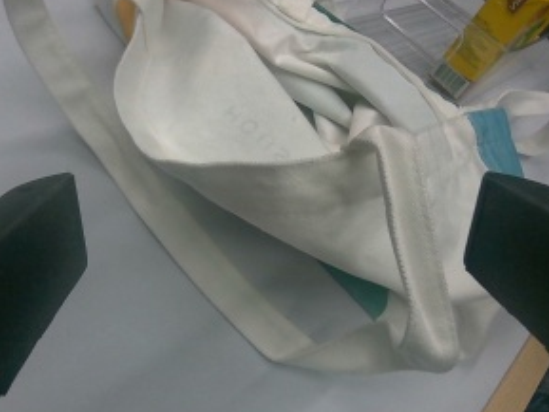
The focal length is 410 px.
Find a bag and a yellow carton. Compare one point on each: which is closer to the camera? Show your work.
Bag: pixel (270, 112), depth ≈ 21.7 cm
Yellow carton: pixel (527, 0), depth ≈ 34.0 cm
Depths: 21.7 < 34.0
Closer to the camera: bag
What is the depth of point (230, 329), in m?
0.213
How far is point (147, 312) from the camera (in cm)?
20.6
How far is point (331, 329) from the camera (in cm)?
22.9
